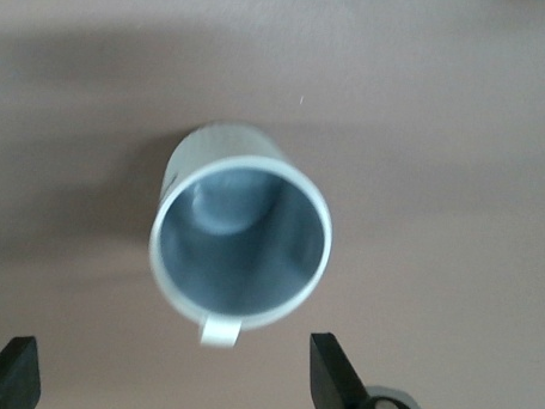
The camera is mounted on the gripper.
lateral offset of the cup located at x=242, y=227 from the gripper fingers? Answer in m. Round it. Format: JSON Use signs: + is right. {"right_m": 0.04}
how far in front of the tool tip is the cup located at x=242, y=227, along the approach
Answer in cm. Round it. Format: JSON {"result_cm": 14}
